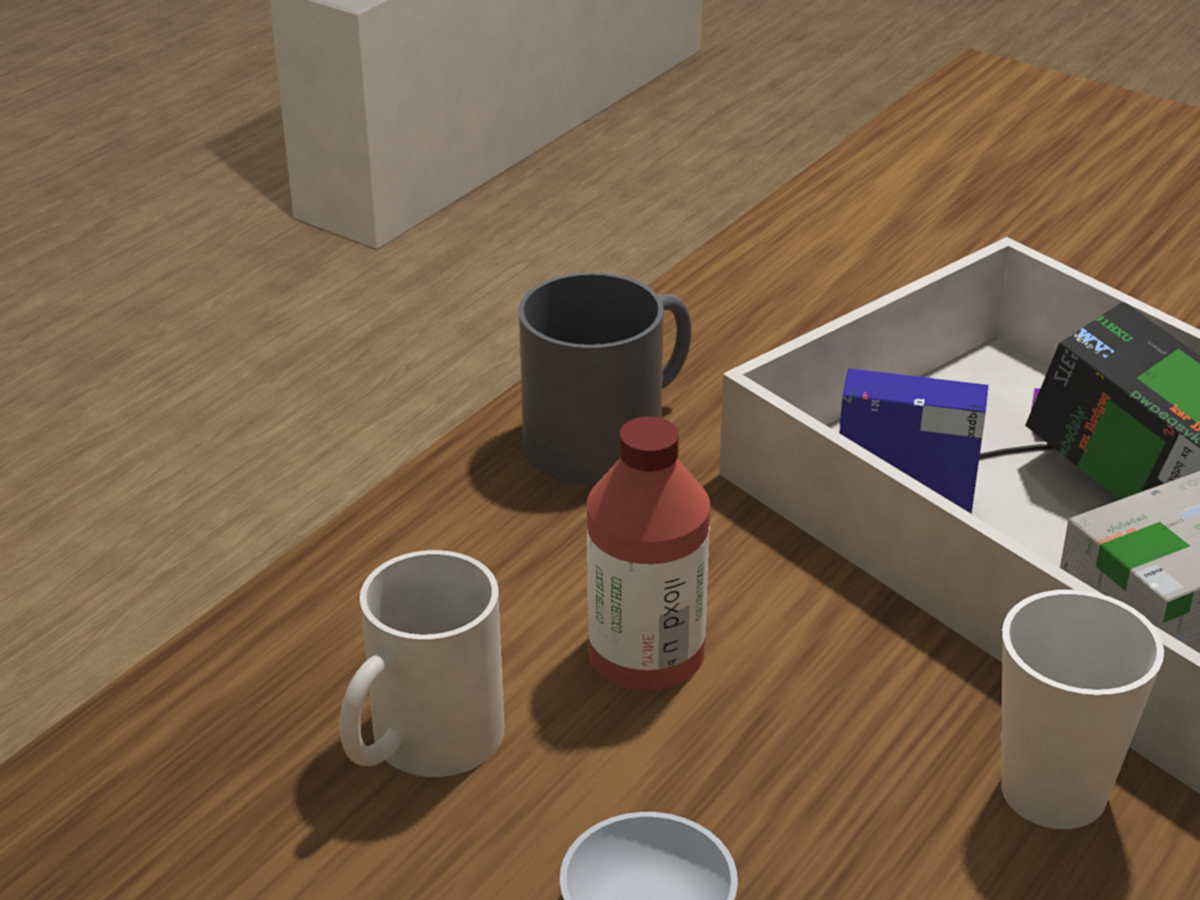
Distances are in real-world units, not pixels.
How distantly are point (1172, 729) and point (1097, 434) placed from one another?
8.97 inches

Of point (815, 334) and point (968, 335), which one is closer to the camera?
point (815, 334)

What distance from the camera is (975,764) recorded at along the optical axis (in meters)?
0.975

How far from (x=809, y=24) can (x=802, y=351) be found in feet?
8.048

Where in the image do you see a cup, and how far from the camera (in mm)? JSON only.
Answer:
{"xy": [1067, 724], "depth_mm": 887}

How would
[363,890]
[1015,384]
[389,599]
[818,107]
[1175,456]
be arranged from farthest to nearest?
[818,107]
[1015,384]
[1175,456]
[389,599]
[363,890]

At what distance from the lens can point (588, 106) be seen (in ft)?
10.343

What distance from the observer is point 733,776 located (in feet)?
3.178

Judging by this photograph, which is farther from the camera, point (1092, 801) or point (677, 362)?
point (677, 362)

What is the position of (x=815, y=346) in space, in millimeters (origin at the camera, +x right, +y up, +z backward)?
(134, 64, -1173)

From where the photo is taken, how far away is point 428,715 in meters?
0.944

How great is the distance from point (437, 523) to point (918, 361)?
0.346 meters

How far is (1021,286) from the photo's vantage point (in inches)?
49.96

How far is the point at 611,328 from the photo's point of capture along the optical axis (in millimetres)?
1204

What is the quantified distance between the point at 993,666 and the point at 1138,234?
20.47 inches

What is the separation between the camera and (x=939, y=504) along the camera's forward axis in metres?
1.031

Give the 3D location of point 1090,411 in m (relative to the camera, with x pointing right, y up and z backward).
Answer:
(0.291, 0.023, -1.122)

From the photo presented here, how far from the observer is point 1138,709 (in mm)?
892

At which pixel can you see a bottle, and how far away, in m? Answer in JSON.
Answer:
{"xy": [647, 563], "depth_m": 0.970}
